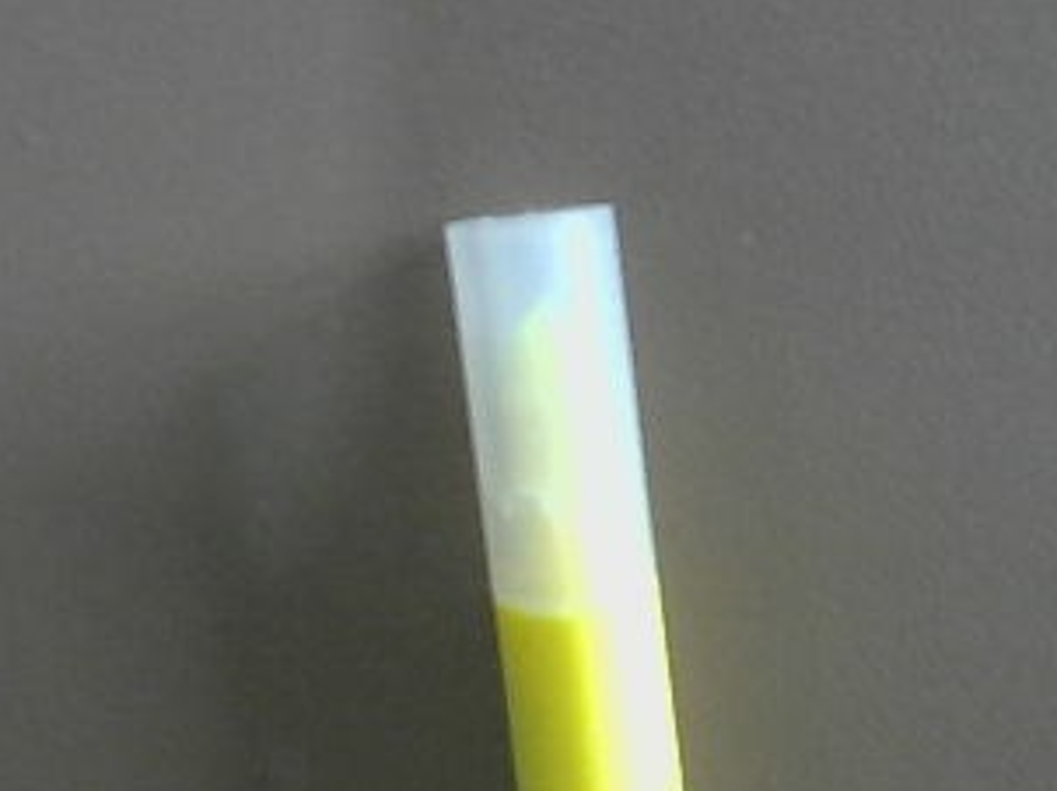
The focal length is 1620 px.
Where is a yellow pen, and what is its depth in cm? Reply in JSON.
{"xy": [533, 274], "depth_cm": 14.8}
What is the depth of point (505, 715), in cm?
16.0
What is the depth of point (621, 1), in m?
0.16
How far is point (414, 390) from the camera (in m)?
0.16
